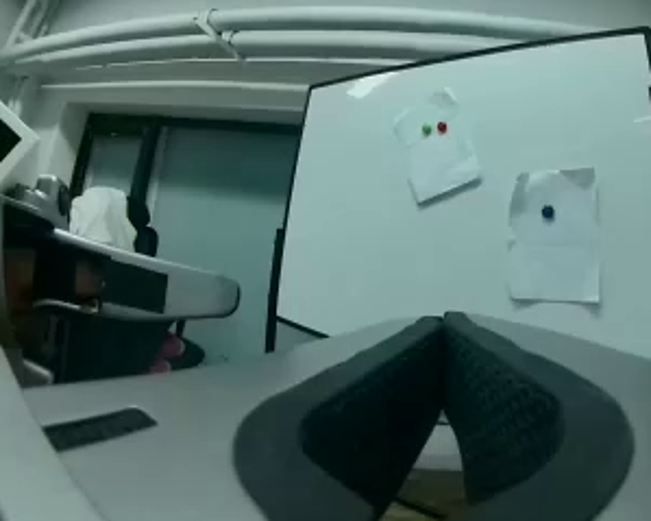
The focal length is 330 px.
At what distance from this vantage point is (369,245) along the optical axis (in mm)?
992

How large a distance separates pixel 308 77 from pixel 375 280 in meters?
1.333

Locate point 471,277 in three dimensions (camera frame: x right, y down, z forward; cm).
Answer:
(34.3, 5.6, 76.5)

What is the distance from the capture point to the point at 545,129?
2.002 feet

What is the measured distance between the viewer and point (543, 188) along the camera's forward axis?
0.625m

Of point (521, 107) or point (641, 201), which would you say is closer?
point (641, 201)

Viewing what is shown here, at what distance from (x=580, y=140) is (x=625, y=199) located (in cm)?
17.5

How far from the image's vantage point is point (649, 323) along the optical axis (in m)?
0.478

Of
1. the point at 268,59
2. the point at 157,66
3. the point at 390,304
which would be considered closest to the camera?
the point at 390,304

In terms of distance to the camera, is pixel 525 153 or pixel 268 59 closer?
pixel 525 153

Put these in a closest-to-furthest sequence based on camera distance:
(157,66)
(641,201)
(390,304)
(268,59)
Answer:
1. (641,201)
2. (390,304)
3. (268,59)
4. (157,66)

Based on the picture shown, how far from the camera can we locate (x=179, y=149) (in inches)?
102.52

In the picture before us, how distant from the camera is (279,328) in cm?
130.8

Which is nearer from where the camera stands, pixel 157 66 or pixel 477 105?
pixel 477 105

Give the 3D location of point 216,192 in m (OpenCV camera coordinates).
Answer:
(-0.795, -0.449, 2.461)

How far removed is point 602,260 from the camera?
0.543m

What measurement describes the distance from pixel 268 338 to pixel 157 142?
85.17 inches

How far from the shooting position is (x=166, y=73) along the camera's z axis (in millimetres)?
2171

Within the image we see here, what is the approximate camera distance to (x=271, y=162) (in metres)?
2.266

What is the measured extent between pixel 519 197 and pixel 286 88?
165.8 cm

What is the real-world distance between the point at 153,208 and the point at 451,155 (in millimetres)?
2581

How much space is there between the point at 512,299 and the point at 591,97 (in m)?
0.525

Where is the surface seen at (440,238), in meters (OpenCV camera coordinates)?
(0.289, -0.047, 0.823)
